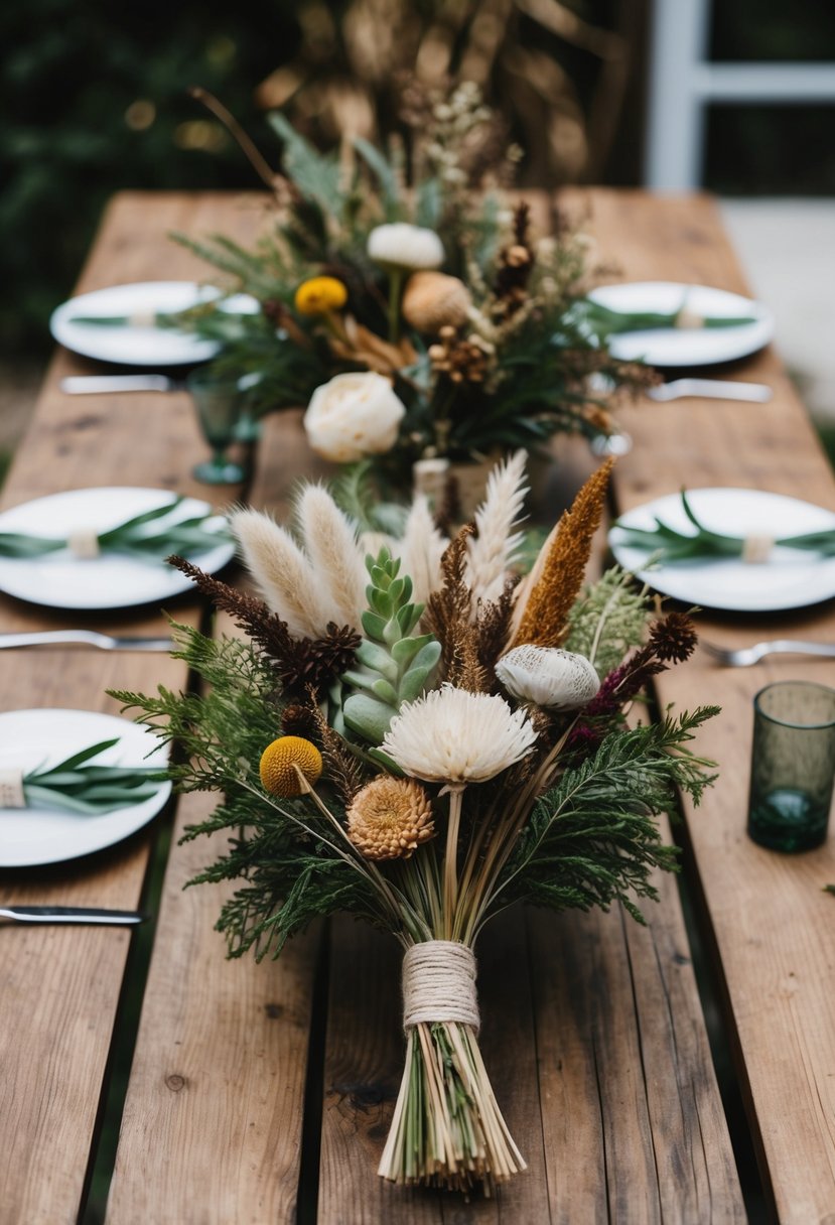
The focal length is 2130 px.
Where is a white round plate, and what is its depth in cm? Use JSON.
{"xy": [142, 337], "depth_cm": 236.7}
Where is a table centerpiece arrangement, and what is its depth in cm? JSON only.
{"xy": [427, 759], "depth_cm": 133.0}
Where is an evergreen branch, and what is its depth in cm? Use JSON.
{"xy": [606, 820], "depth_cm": 139.9}
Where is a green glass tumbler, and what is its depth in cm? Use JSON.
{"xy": [217, 424], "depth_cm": 202.3}
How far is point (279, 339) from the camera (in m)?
2.013
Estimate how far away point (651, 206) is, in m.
2.857
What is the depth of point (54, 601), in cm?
182.0
